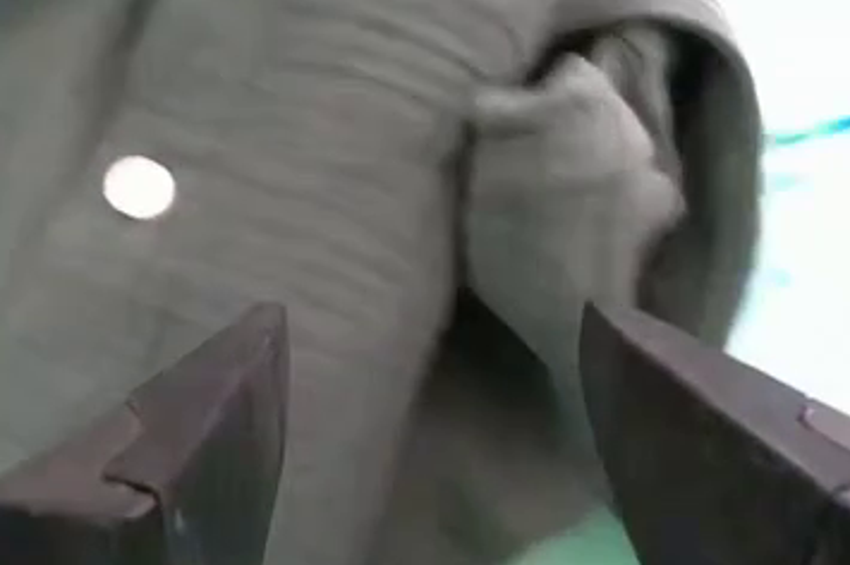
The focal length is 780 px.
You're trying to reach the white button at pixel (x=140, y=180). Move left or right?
left
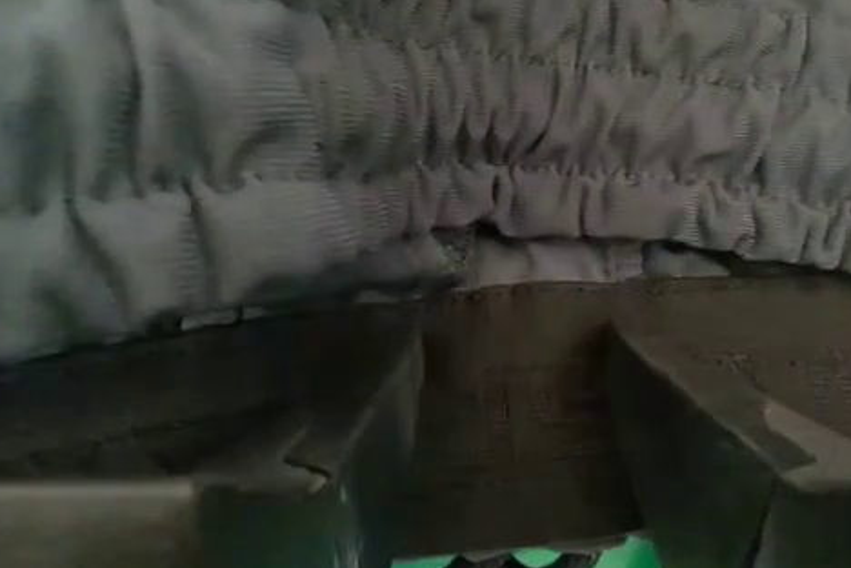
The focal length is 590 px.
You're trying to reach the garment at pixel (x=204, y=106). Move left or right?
left
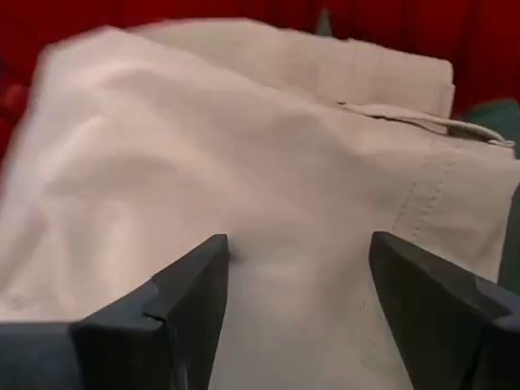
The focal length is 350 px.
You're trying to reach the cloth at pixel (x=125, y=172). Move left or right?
left
